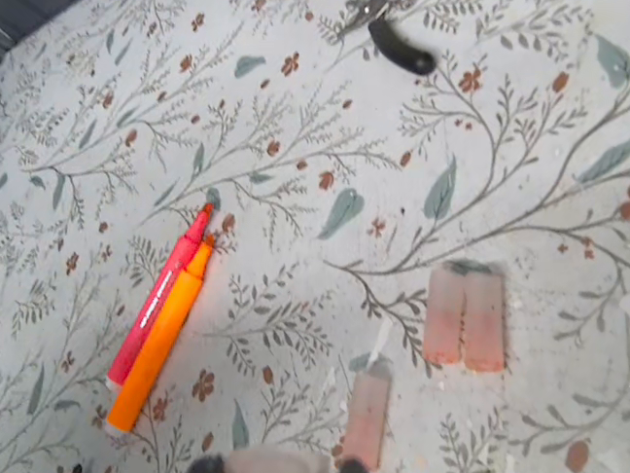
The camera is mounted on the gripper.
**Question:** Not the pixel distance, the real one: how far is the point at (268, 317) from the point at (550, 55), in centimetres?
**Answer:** Approximately 19.6 cm.

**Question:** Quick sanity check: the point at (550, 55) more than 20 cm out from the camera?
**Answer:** Yes.

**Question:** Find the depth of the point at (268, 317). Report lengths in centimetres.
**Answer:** Approximately 37.3 cm.

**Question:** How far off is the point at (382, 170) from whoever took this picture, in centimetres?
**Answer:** Approximately 35.6 cm.

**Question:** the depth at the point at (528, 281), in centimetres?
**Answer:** Approximately 28.8 cm.

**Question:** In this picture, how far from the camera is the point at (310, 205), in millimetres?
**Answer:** Approximately 382 mm.

